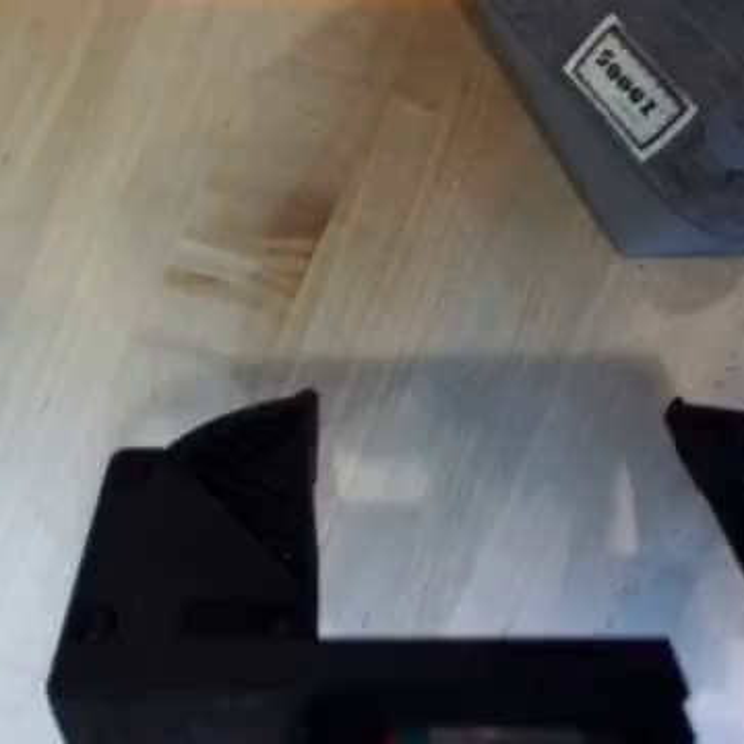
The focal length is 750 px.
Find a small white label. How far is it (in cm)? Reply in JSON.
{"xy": [643, 104], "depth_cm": 20.7}
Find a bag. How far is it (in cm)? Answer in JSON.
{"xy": [703, 100], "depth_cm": 19.6}
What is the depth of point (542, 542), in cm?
24.7
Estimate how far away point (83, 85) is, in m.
0.28
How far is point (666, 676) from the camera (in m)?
0.10
